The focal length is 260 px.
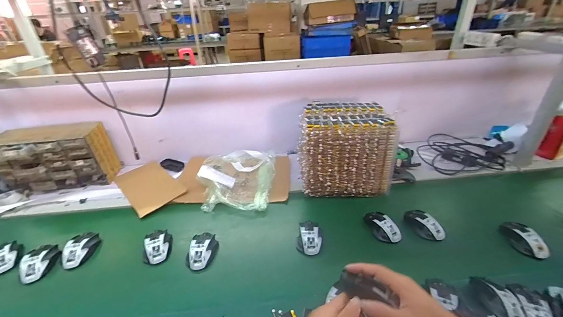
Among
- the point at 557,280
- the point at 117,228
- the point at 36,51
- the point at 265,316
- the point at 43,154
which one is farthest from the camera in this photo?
the point at 36,51

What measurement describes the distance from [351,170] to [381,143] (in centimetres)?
12.9

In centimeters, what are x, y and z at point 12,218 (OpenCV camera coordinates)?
(-94.0, 20.8, 90.2)

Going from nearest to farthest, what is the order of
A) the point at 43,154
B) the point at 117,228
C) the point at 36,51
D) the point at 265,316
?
the point at 265,316, the point at 117,228, the point at 43,154, the point at 36,51

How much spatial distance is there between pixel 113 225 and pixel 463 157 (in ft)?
4.31

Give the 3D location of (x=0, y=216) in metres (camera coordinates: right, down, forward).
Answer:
(-0.991, 0.204, 0.909)

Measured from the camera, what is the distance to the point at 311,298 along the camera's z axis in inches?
23.47

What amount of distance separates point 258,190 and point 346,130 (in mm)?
377

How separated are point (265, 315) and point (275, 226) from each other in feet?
0.90

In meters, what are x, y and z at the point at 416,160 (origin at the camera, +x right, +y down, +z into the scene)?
(0.570, 0.007, 1.091)

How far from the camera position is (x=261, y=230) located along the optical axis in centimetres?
80.1

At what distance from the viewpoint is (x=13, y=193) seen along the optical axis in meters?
0.97

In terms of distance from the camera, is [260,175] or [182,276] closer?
[182,276]

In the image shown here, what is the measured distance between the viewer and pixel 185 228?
821 mm

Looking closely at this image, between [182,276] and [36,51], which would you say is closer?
[182,276]

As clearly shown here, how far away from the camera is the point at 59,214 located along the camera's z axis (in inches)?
35.23

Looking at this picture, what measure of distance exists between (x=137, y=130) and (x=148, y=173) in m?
0.19

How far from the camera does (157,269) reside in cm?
69.1

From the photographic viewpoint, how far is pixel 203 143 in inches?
47.79

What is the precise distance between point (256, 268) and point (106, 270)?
1.336 ft

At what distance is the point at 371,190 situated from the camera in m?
0.91

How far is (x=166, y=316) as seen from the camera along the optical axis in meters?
0.58

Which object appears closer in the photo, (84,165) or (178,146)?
(84,165)
